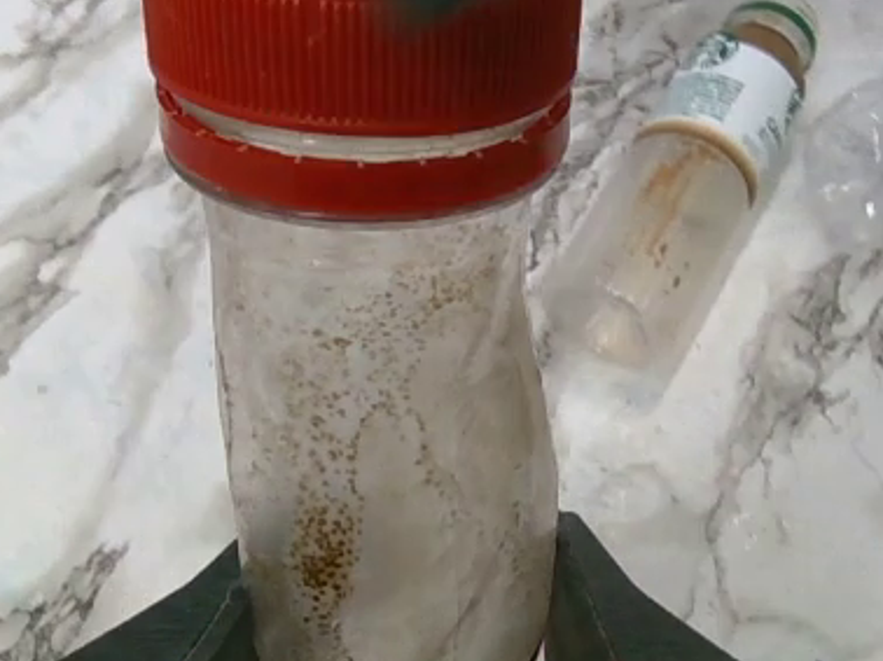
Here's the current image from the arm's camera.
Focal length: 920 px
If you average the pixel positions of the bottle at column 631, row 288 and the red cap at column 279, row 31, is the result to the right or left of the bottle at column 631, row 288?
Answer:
Left.
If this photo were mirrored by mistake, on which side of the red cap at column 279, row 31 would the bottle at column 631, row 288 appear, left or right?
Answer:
Left.
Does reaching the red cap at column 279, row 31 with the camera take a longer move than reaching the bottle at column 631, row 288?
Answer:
No.
